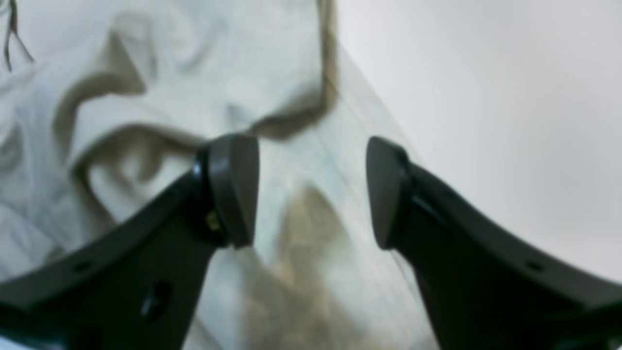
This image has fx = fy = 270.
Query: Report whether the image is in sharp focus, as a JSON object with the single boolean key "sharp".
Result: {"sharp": false}
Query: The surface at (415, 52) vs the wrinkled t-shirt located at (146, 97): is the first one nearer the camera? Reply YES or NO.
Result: YES
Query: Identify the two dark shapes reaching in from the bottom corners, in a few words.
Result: the gripper's black fingers
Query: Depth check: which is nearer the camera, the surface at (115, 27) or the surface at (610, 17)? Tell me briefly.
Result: The surface at (610, 17) is nearer.
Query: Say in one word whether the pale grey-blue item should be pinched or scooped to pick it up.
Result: Pinched
